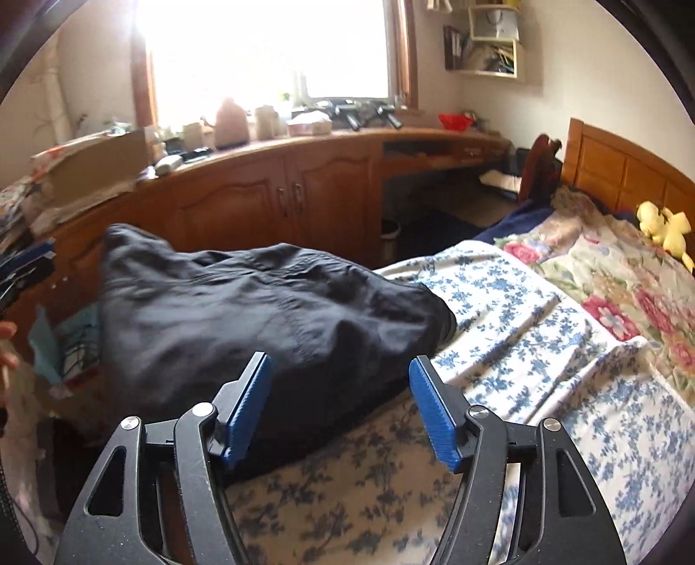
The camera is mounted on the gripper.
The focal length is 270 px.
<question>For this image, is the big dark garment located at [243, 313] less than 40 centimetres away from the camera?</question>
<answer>Yep</answer>
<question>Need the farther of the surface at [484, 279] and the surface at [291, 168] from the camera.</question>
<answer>The surface at [291, 168]</answer>
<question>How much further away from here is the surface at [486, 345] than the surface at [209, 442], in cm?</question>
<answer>30.5 centimetres</answer>
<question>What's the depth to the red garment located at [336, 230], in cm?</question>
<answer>I can't see the red garment here.</answer>
